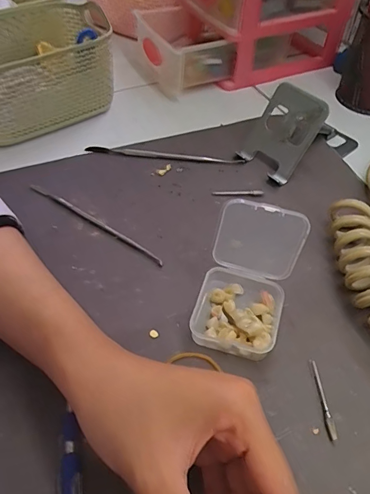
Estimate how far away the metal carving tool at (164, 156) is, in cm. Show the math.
Opposite edges: (85, 148), (244, 163)
Actual size across the line of sight: about 15.6 cm
Size in pixels = sqrt((244 - 85)^2 + (163 - 148)^2) = 160 px
Focal length: about 390 px
Depth = focal length * actual size / size in pixels = 390 * 15.6 / 160 = 38.0 cm
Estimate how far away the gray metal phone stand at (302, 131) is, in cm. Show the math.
Opposite edges: (273, 93), (355, 148)
Actual size across the line of sight: about 9.6 cm
Size in pixels = sqrt((355 - 273)^2 + (148 - 93)^2) = 99 px
Depth = focal length * actual size / size in pixels = 390 * 9.6 / 99 = 37.8 cm
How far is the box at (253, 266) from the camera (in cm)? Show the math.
Opposite edges: (270, 204), (226, 353)
Actual size across the line of sight: about 10.1 cm
Size in pixels = sqrt((270 - 226)^2 + (353 - 204)^2) = 155 px
Depth = focal length * actual size / size in pixels = 390 * 10.1 / 155 = 25.4 cm
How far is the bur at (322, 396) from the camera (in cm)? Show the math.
Opposite edges: (312, 360), (335, 442)
Actual size across the line of sight: about 5.2 cm
Size in pixels = sqrt((335 - 312)^2 + (442 - 360)^2) = 85 px
Depth = focal length * actual size / size in pixels = 390 * 5.2 / 85 = 23.9 cm
